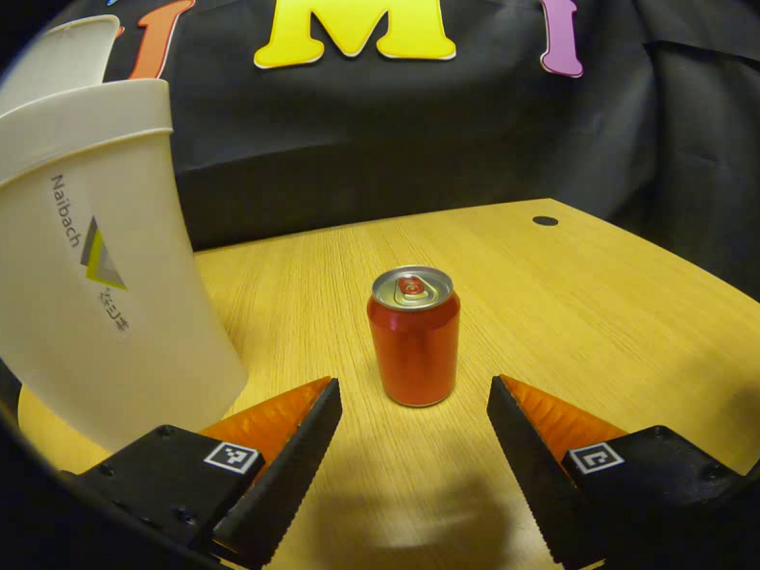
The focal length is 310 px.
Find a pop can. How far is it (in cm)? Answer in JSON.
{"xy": [415, 335], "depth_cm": 17.2}
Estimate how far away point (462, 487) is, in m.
0.146
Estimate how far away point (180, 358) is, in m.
0.152
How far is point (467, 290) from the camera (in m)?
0.349
